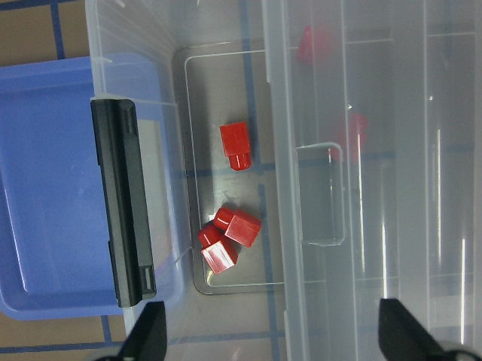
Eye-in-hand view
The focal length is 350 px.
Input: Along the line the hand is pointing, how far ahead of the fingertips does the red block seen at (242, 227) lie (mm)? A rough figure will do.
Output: About 263 mm
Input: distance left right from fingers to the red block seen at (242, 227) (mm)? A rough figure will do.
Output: Left: 16 mm
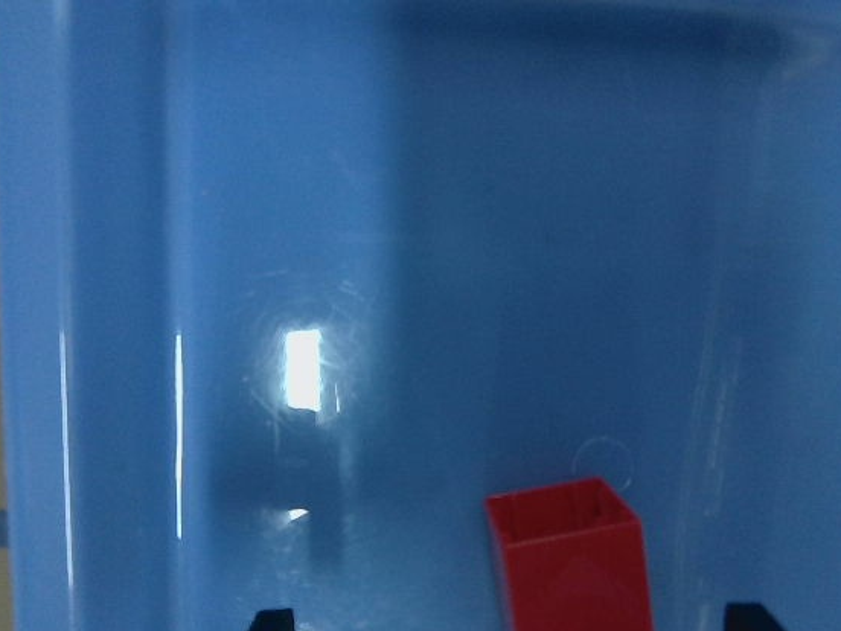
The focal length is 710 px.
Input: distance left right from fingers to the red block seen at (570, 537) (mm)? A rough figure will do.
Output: Right: 13 mm
